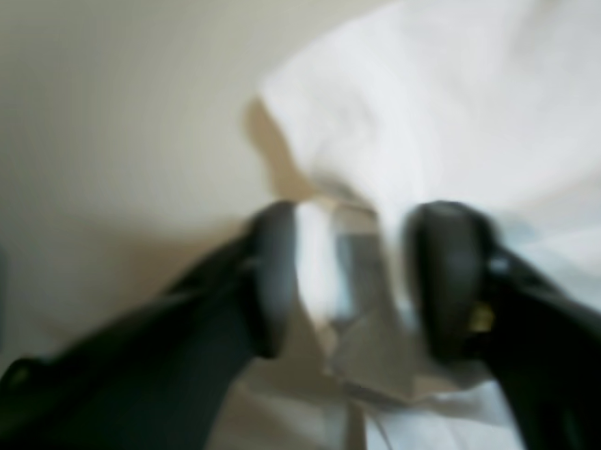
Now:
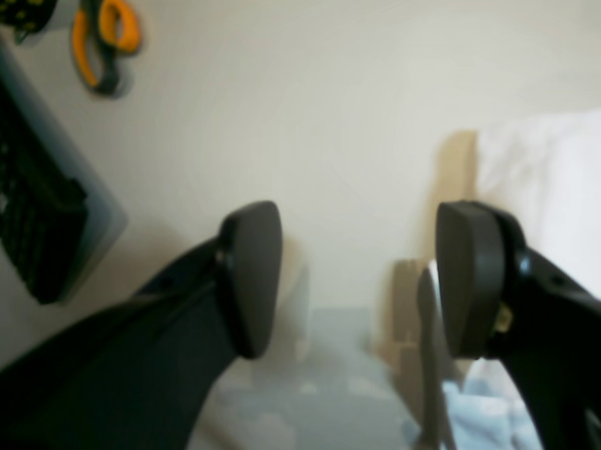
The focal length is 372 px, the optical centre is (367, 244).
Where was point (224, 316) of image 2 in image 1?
on the gripper
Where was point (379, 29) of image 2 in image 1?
out of view
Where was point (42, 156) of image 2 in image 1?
out of view
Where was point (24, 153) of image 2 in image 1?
out of view
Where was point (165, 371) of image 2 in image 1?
on the gripper
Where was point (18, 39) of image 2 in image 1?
out of view
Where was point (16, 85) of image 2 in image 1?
out of view
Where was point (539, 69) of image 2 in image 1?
out of view
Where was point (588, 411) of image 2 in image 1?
on the gripper
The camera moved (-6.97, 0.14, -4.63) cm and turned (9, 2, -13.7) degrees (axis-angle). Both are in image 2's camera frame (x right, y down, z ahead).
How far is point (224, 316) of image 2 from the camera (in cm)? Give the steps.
In image 1: it moves with the camera, so can't triangulate
Estimated depth ~ 8.9 cm
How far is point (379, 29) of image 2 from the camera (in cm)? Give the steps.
In image 1: out of view, so can't triangulate
Estimated depth ~ 22.0 cm
